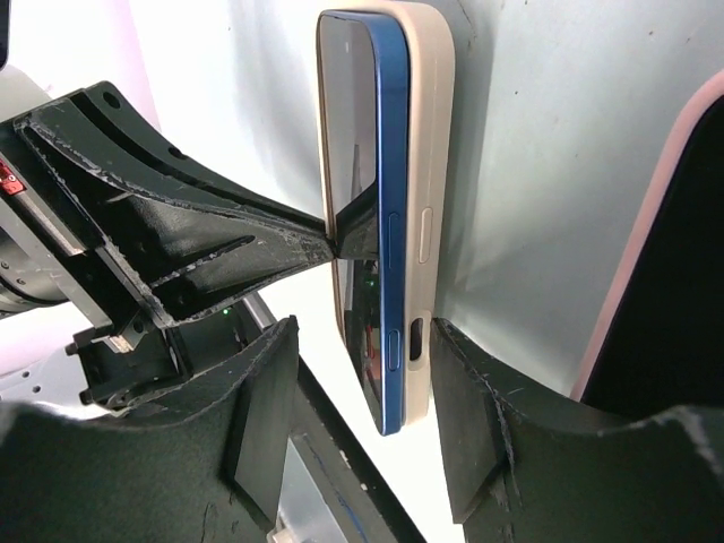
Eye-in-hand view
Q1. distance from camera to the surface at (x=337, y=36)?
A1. 12.6 centimetres

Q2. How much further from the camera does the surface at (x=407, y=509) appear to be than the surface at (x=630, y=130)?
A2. 17.1 centimetres

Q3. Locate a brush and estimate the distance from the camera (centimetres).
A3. No brush in view, so I can't say.

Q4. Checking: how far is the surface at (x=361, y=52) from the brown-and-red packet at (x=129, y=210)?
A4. I don't see a brown-and-red packet.

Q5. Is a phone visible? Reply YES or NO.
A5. YES

